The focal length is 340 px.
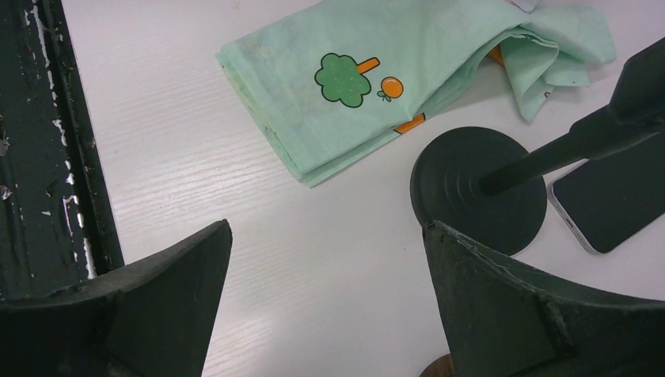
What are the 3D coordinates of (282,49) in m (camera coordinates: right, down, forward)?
(-0.043, -0.120, 0.295)

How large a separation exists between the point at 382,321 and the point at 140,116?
0.253m

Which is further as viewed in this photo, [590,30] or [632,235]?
[590,30]

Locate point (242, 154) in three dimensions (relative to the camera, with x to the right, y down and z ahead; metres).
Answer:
(-0.073, -0.028, 0.278)

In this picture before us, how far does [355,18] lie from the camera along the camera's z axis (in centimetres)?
30.9

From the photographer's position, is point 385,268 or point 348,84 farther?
point 348,84

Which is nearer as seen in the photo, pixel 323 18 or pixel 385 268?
pixel 385 268

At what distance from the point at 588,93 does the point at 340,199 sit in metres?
0.263

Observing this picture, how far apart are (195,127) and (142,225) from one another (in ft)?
0.286

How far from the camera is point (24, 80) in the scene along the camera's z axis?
276 mm

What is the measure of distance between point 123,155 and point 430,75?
10.04 inches

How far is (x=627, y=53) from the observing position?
1.122 ft

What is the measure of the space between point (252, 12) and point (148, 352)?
0.308 m

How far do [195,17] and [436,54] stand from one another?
215 millimetres

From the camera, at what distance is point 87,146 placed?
0.886ft

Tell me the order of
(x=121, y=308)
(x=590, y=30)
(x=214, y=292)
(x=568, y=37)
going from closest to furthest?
(x=121, y=308) < (x=214, y=292) < (x=568, y=37) < (x=590, y=30)

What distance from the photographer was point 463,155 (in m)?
0.280

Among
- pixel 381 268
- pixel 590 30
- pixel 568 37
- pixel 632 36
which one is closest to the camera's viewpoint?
pixel 381 268

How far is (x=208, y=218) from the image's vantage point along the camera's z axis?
0.263 meters

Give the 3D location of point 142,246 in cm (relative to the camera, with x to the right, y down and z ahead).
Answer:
(-14.3, 4.4, 25.4)

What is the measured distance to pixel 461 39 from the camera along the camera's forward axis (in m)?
0.265

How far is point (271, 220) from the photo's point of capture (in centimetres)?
26.7

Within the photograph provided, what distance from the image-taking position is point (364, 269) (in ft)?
0.867
